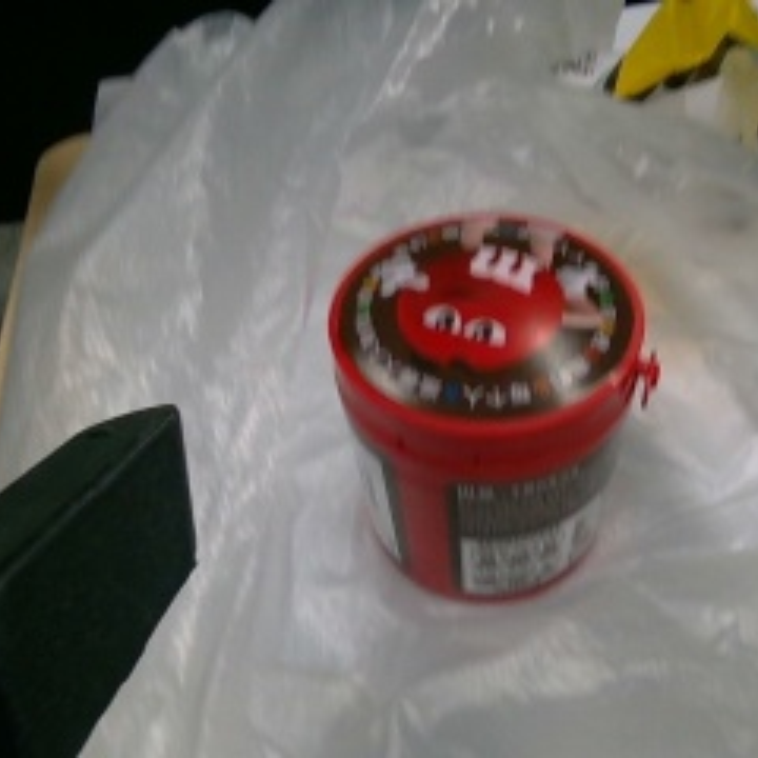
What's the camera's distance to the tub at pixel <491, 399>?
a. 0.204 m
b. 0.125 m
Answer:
b
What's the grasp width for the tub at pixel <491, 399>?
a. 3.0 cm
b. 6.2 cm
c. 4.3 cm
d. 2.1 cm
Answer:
b
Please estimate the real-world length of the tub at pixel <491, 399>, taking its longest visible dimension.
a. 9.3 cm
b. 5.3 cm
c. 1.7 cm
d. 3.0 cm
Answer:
a
